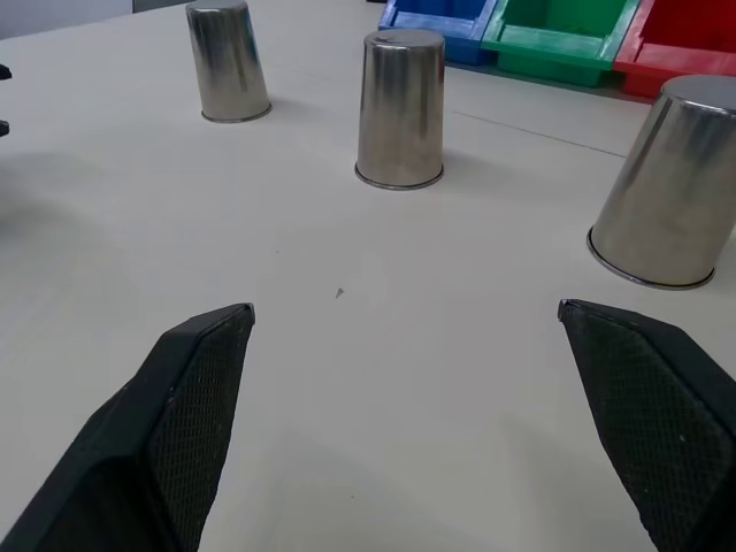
**What distance is the point at 244,59 from the camera at in centimetres? Roughly is fine. Number only.**
38

**Quick check: how far is the point at 102,414 from the point at 361,499 in centimetres? Roughly is fine. Number only.**
9

**Could you work out the distance between the point at 666,66 and the point at 611,424 in centimetres? Roughly is fine. Number only.**
43

**How much larger is the depth of the point at 361,499 than that of the point at 611,424 in centimetres? Roughly is fine. Number only.**
5

